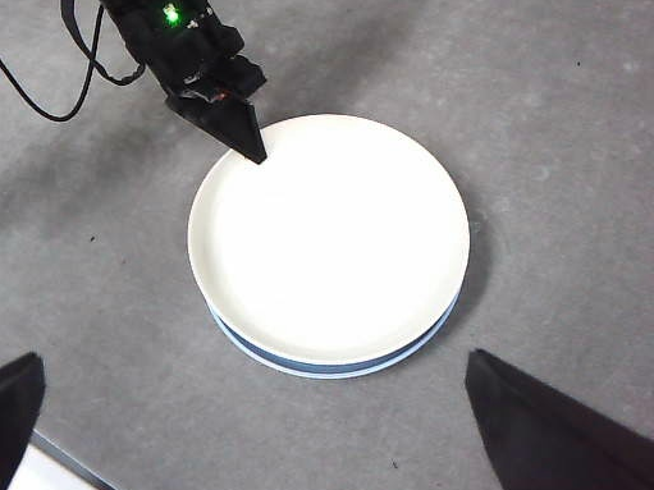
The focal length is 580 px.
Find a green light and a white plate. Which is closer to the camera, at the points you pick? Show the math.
Green light: at (172, 14), depth ≈ 39.6 cm
White plate: at (328, 248), depth ≈ 44.2 cm
Comparison: 39.6 < 44.2
Answer: green light
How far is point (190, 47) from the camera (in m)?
0.408
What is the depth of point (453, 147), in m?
0.491
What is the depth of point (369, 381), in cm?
40.6
